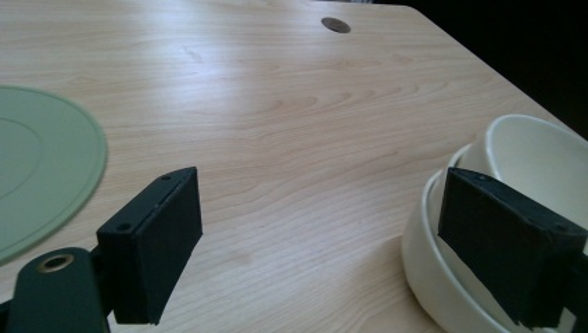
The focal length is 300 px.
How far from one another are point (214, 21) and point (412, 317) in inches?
15.47

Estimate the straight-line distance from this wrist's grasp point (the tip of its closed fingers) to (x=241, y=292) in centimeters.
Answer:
11.1

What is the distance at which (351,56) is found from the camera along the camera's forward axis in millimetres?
423

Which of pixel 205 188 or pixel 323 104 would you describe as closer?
pixel 205 188

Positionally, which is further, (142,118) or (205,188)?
(142,118)

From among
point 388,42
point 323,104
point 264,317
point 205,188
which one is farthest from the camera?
point 388,42

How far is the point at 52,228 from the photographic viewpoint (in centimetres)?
18.0

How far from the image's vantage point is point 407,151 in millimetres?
318

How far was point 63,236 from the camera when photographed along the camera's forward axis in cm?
18.2

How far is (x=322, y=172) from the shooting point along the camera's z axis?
269 mm

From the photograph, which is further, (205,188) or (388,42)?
(388,42)

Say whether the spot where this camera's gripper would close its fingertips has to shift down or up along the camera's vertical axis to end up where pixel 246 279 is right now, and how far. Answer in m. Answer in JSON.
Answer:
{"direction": "down", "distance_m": 0.065}

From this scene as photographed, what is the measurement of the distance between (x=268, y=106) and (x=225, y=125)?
0.054 meters

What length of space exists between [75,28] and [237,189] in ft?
0.847

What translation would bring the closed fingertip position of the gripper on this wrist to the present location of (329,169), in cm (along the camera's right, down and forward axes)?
(2.2, -0.5, 16.0)

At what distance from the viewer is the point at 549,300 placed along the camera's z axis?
62 millimetres

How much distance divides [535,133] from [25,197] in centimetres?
31.5

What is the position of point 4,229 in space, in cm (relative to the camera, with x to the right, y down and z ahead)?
(-16.7, 3.6, 17.3)

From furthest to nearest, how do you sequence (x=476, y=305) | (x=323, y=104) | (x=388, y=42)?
1. (x=388, y=42)
2. (x=323, y=104)
3. (x=476, y=305)

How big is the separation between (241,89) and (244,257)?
182 mm

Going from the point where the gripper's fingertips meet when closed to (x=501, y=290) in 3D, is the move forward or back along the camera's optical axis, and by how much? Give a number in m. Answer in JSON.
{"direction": "back", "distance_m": 0.044}

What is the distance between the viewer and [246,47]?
1.207ft

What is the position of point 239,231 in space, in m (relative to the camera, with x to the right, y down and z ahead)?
(-0.039, 0.045, 0.214)

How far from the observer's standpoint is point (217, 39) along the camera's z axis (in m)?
0.365

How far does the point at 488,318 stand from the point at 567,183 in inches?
3.96

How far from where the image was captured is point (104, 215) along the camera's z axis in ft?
0.645

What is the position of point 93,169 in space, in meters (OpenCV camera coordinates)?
(-0.141, 0.002, 0.211)
